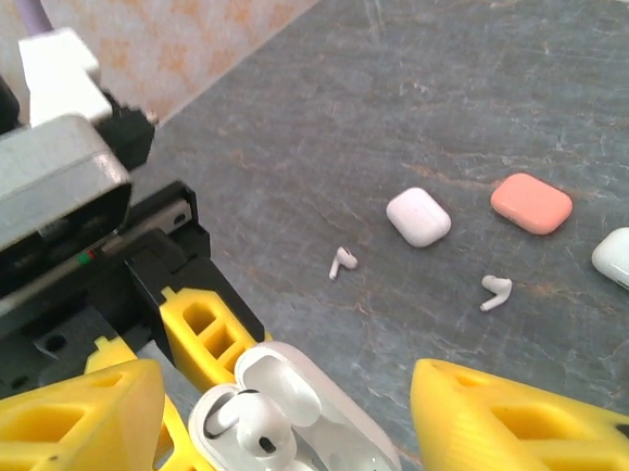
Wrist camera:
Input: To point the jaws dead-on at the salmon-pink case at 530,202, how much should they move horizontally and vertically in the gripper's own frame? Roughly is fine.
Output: In the end effector's frame, pointing the fingers straight at the salmon-pink case at 530,202 calls for a shift of 21cm to the right and 7cm down.
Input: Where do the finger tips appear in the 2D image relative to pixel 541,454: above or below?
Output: The finger tips appear above pixel 541,454 in the 2D image.
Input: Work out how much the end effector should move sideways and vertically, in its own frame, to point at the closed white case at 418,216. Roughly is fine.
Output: Aligning the claw with the closed white case at 418,216 in the gripper frame takes 12cm to the right and 10cm down.
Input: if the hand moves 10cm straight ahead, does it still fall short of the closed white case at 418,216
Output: yes
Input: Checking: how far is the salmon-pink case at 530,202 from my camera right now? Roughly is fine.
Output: In this image, the depth of the salmon-pink case at 530,202 is roughly 37cm.
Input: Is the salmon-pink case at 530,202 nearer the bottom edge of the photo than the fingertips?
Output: No.
